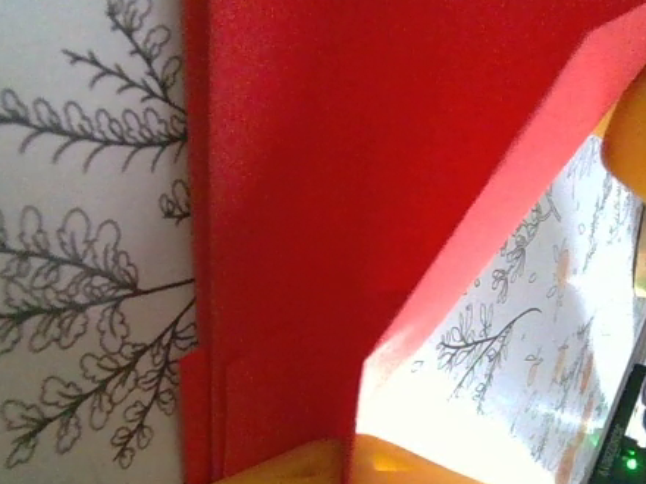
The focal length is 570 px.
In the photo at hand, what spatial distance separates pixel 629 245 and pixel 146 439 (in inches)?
12.96

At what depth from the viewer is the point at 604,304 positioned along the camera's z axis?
11.69 inches

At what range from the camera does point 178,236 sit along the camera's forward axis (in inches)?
2.67

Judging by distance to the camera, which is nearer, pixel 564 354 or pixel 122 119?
pixel 122 119

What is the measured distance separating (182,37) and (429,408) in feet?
0.339

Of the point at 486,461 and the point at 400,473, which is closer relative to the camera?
the point at 400,473

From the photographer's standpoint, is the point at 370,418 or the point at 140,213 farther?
the point at 370,418

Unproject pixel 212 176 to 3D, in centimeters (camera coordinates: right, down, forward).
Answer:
(-1.3, -0.8, 6.7)

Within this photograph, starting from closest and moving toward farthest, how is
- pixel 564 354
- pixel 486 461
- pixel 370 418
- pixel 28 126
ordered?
pixel 28 126, pixel 370 418, pixel 486 461, pixel 564 354

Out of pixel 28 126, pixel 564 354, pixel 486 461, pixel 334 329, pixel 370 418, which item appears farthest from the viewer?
pixel 564 354

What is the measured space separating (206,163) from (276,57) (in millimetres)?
15

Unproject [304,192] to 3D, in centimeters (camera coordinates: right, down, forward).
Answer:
(-0.2, -0.6, 7.0)

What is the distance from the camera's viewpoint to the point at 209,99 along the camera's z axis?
0.065 m

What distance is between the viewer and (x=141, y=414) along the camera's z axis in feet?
0.222

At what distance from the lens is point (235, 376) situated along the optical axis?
74 millimetres

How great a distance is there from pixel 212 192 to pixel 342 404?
0.034m

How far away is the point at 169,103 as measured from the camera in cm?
6.4

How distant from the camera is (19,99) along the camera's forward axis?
5.1 cm

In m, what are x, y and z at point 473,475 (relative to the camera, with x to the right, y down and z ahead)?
(0.046, 0.071, 0.171)

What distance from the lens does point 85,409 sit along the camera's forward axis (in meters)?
0.062

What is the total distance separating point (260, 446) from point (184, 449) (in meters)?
0.011

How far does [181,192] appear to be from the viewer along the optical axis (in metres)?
0.067
